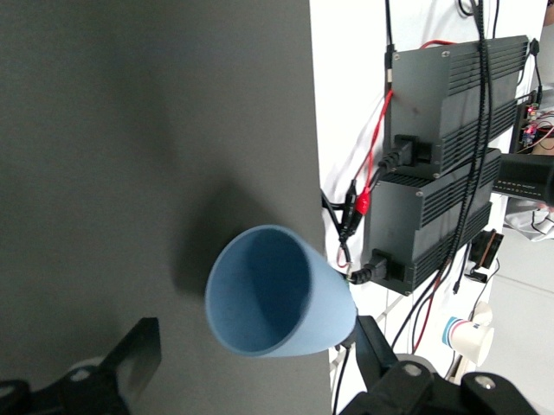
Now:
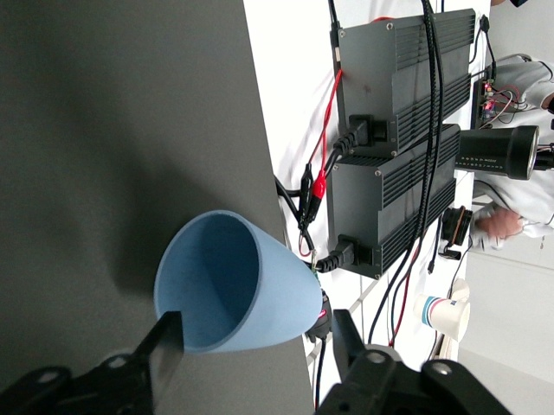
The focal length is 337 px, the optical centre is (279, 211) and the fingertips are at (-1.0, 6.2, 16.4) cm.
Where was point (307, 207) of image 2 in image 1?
[349, 222]
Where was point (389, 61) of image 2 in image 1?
[442, 87]
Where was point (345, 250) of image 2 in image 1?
[378, 264]
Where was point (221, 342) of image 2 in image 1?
[270, 349]
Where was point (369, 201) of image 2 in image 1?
[407, 220]
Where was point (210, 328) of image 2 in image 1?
[258, 331]
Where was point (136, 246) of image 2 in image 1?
[192, 250]
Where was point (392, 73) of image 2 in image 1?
[443, 98]
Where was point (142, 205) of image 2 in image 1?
[201, 212]
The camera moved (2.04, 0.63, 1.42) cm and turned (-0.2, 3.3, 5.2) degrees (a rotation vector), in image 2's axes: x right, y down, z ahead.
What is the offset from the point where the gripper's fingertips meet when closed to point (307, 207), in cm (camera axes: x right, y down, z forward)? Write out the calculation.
Same point in image 1: (349, 222)
Lens distortion: small
With the camera's turn undone = (349, 222) rotated by (0.2, -3.3, -5.2) degrees = (330, 215)
Parallax in x = 330 - 307 = 23 px
Pixels from centre = 330 - 279 = 51 px
Depth = (focal length × move right - pixels from centre × move ahead) / parallax = (337 × 2.04 - 51 × 1.42) / 23 = (687.48 - 72.42) / 23 = 615.06 / 23 = 26.7 cm
Right of the camera = (x - centre x) × depth / focal length = (307 - 279) × 26.7 / 337 = 2.2 cm
Down from the camera = (y - centre y) × depth / focal length = (207 - 211) × 26.7 / 337 = -0.3 cm
Offset = (right, down, depth) - fingertips = (2.2, -0.3, 26.7) - (-1.0, 6.2, 16.4) = (3.2, -6.5, 10.3) cm
Would closing now pinch that exact spot? no
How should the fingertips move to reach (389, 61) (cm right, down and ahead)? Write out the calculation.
Same point in image 1: (442, 87)
Lens distortion: small
With the camera's turn undone = (442, 87) rotated by (0.2, -3.3, -5.2) degrees = (407, 76)
Parallax in x = 407 - 389 = 18 px
Pixels from centre = 407 - 279 = 128 px
Depth = (focal length × move right - pixels from centre × move ahead) / parallax = (337 × 2.04 - 128 × 1.42) / 18 = (687.48 - 181.76) / 18 = 505.72 / 18 = 28.1 cm
Right of the camera ≈ 9.3 cm
Down from the camera ≈ -12.6 cm
Offset = (right, down, depth) - fingertips = (9.3, -12.6, 28.1) - (-1.0, 6.2, 16.4) = (10.3, -18.8, 11.7) cm
Would closing now pinch that exact spot? no
